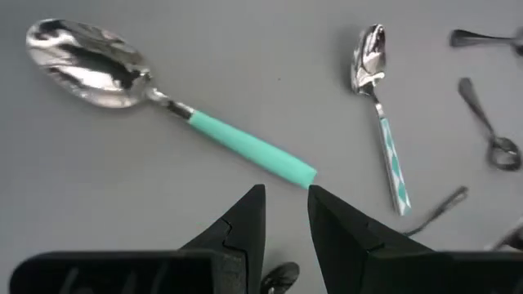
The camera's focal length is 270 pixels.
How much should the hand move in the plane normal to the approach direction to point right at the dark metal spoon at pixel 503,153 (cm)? 29.8 cm to the right, 6.5 cm down
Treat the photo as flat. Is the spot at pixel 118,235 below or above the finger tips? below
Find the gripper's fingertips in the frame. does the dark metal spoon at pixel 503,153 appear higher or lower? higher
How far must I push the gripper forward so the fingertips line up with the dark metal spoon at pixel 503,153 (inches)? about 8.6 in
